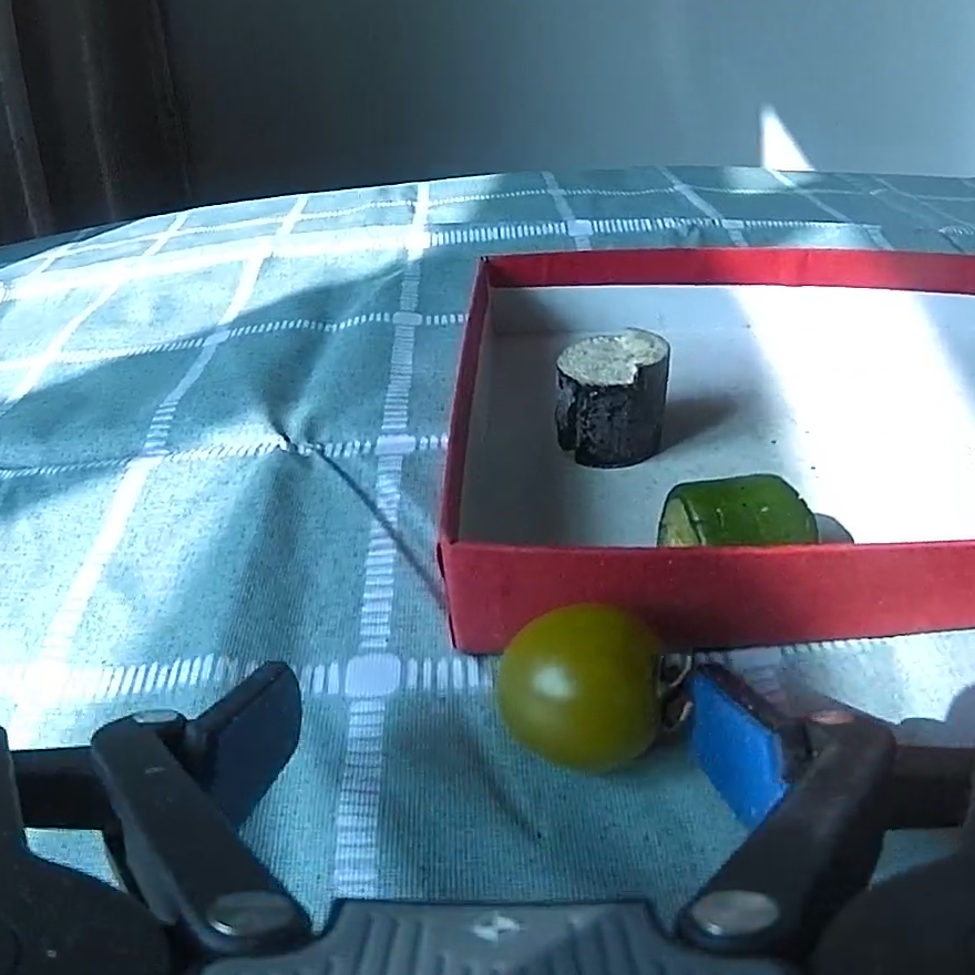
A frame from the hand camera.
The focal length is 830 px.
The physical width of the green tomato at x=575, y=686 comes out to 31 millimeters.
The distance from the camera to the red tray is 294 millimeters.
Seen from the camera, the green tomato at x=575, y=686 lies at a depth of 149 millimeters.
